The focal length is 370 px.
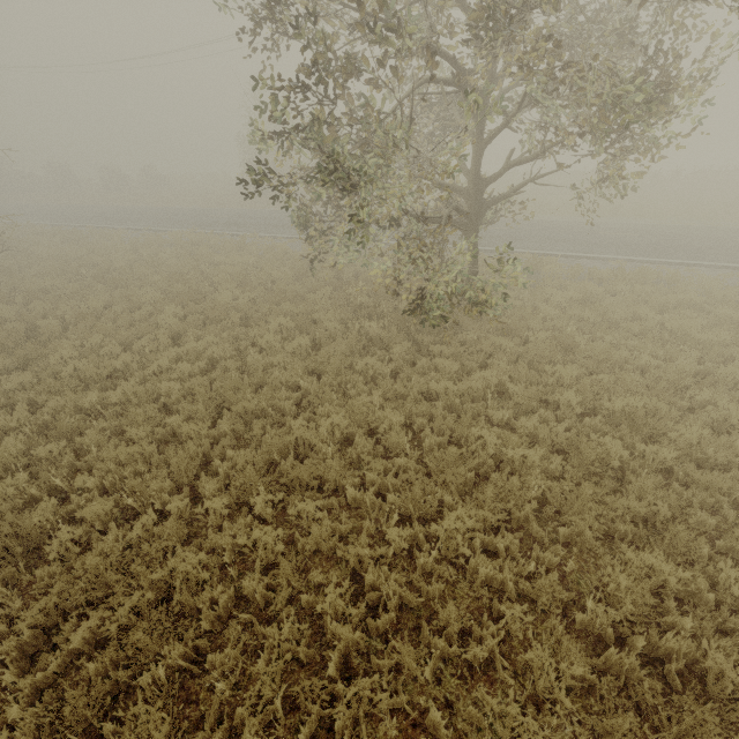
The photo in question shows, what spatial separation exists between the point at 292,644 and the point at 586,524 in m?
3.94

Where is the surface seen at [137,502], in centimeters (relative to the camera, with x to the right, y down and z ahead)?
(-341, 196, 544)

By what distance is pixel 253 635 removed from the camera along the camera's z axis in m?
4.21

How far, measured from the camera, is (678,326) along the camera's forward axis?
368 inches

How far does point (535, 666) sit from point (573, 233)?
18.7m

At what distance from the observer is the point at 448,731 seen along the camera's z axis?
10.6 feet

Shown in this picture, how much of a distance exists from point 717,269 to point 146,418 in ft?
61.2

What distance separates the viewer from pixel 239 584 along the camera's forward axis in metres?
4.70

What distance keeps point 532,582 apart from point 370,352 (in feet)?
19.5

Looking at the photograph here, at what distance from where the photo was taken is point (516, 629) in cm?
413

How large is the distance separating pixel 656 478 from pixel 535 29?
21.8 ft

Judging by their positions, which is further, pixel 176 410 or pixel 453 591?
pixel 176 410

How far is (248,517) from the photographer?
5.18m

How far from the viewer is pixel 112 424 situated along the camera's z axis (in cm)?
720

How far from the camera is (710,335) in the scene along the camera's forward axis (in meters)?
8.52

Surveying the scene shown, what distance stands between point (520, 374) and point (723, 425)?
3.51m

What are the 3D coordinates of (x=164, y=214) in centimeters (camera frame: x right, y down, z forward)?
(-1460, -1107, 2633)

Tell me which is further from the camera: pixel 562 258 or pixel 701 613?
pixel 562 258

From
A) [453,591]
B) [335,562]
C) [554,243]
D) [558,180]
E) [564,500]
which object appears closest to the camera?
[453,591]

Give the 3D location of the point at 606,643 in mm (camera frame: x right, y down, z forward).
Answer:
(2591, 2995, 4035)

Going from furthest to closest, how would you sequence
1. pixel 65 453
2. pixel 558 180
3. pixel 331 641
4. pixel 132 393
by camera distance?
pixel 558 180 → pixel 132 393 → pixel 65 453 → pixel 331 641

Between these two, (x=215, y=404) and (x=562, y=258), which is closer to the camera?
(x=215, y=404)
